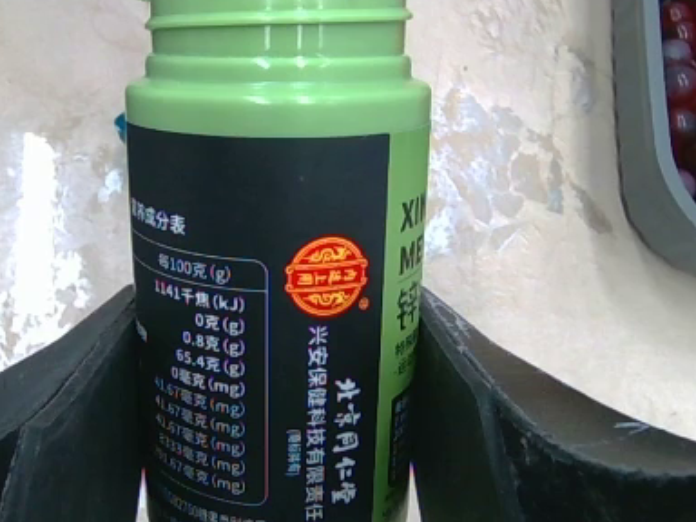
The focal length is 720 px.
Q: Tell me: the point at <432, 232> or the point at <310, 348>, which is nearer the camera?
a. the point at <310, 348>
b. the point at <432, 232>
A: a. the point at <310, 348>
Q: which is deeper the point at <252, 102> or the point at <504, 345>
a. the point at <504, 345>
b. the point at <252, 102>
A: a. the point at <504, 345>
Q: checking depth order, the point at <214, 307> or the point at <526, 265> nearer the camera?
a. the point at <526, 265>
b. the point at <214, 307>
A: b. the point at <214, 307>
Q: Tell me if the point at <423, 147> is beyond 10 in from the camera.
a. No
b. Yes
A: a. No
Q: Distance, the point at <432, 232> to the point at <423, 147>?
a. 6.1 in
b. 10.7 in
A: b. 10.7 in
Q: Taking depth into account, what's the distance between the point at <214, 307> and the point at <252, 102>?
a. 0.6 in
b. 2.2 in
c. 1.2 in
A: c. 1.2 in
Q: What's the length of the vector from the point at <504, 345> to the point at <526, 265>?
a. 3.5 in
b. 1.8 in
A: b. 1.8 in
